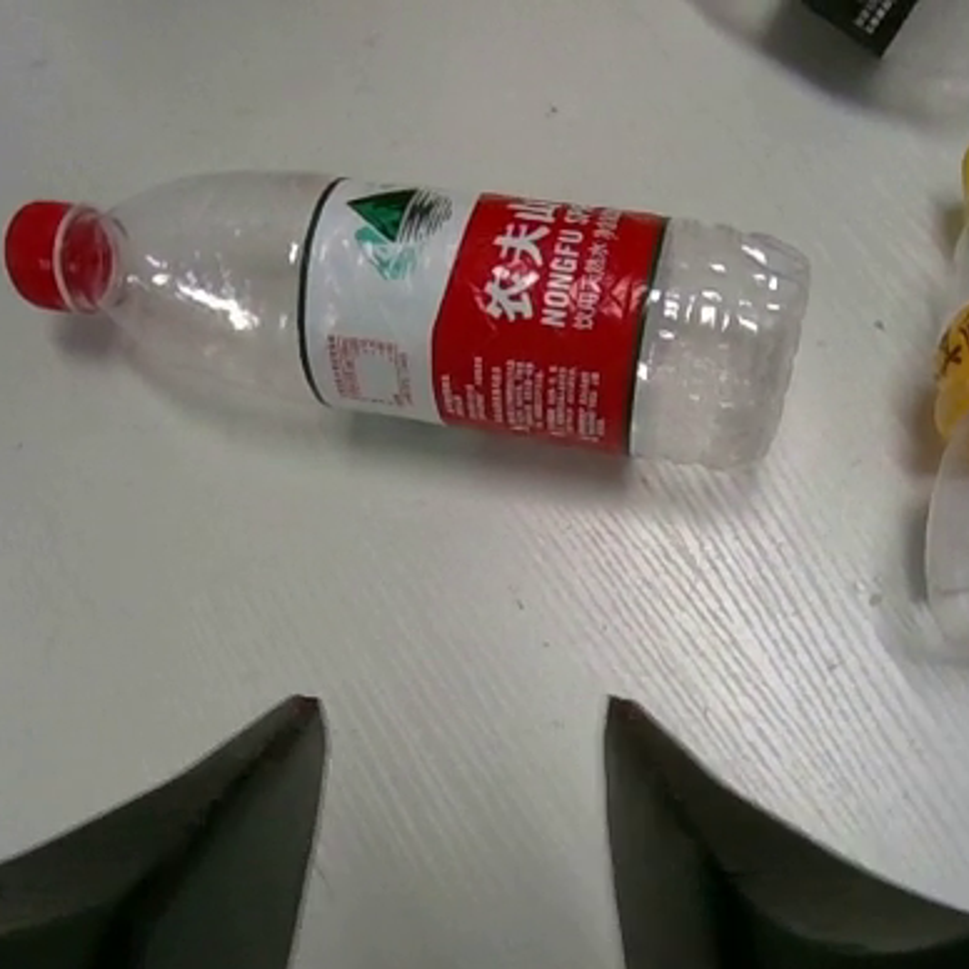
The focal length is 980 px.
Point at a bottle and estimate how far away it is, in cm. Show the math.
Position in the image: (610, 330)
Edges: (385, 412), (417, 187)
Span in pixels = √((417 - 385)² + (412 - 187)²) = 227 px
Actual span ≈ 5.9 cm
Distance from the camera = focal length × actual span / span in pixels = 980 × 5.9 / 227 = 25.5 cm
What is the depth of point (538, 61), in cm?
32.3
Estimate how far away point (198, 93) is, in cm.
33.8
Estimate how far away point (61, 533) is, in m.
0.314
